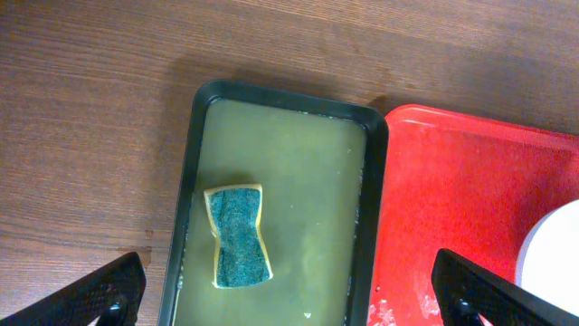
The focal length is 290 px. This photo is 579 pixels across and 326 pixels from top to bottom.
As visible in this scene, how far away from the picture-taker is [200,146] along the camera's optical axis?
293 mm

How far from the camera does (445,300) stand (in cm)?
8.8

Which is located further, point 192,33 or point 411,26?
point 411,26

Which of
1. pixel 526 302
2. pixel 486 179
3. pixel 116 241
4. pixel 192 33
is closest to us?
pixel 526 302

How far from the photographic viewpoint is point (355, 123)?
1.054 feet

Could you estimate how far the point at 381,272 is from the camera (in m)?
0.322

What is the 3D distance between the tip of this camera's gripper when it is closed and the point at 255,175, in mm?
212

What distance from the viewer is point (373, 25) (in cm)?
34.3

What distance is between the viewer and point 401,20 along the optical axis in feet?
1.147

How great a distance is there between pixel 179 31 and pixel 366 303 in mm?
334

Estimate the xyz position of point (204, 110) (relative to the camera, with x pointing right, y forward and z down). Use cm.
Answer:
(-8.5, 29.0, -5.2)

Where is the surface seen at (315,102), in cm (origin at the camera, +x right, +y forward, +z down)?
(2.5, 29.5, -6.1)

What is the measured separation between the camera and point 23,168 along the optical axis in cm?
27.2

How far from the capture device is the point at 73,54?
0.286 metres

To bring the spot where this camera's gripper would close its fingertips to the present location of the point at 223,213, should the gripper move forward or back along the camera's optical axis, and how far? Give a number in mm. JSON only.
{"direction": "forward", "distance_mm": 173}

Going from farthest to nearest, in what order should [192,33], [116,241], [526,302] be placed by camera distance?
[192,33], [116,241], [526,302]

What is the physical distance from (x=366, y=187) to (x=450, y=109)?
152mm

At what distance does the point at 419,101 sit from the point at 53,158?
0.390 m

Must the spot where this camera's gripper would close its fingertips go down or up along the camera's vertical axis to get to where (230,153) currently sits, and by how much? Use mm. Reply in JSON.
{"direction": "up", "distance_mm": 44}

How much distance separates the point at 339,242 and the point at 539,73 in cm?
34.4

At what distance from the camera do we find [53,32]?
0.934 feet

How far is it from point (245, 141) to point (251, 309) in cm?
16.9

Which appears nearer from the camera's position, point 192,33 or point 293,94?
point 293,94

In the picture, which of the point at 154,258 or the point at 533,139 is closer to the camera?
the point at 154,258

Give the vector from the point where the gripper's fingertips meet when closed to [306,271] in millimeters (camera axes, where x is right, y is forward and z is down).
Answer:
(17, 211, 78)

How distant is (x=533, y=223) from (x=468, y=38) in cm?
24.3

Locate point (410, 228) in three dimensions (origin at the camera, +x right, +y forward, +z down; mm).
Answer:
(135, 330, 73)
